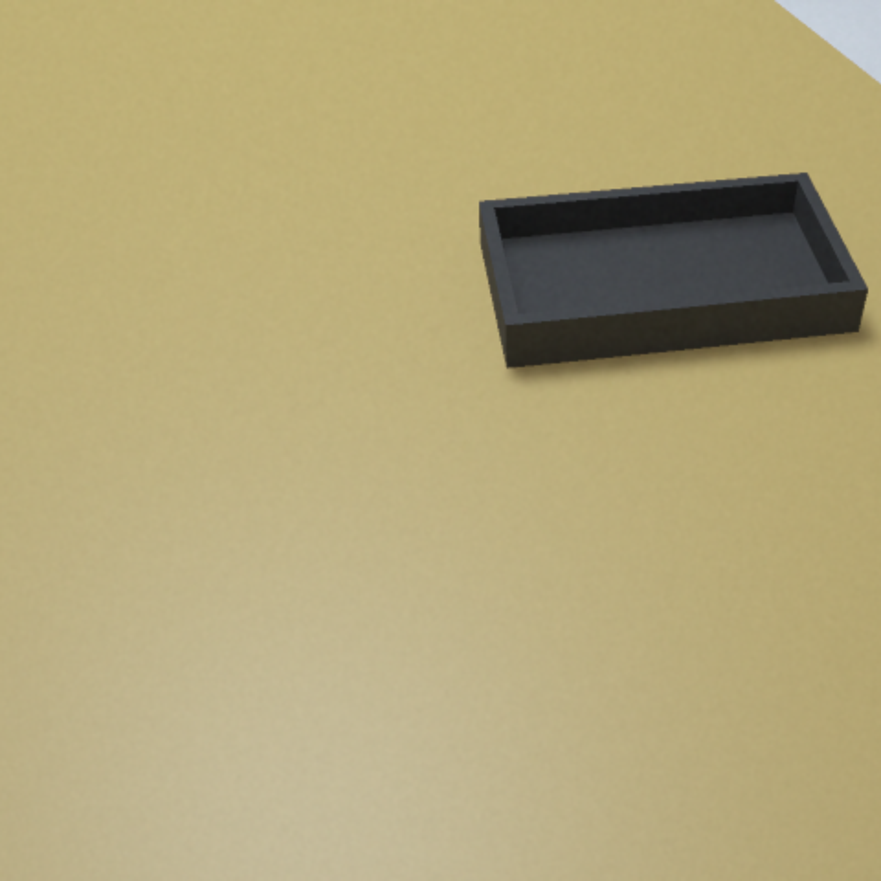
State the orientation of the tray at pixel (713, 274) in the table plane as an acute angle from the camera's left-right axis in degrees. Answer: 6
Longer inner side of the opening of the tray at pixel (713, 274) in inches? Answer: 2.5
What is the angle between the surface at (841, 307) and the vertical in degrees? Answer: 0
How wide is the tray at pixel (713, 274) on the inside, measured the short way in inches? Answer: 1.3
